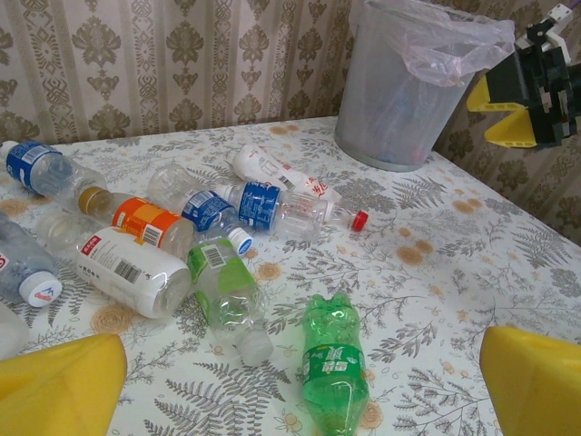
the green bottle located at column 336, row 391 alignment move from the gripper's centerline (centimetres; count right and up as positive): [3.5, -19.5]
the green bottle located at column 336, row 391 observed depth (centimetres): 30.4
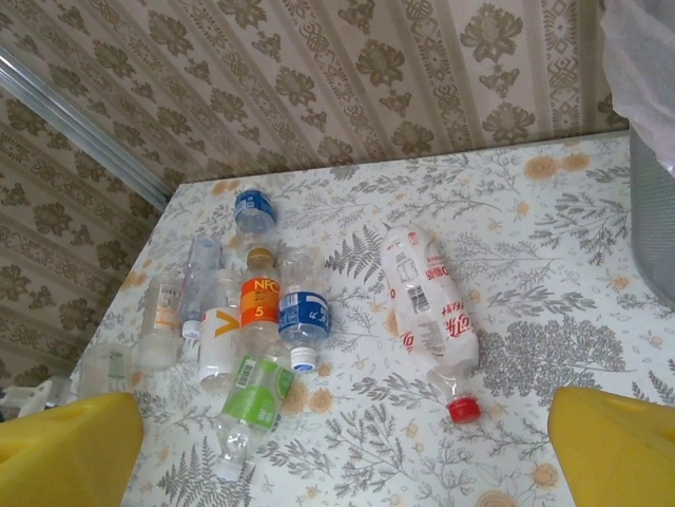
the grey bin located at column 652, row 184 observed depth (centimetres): 29.9
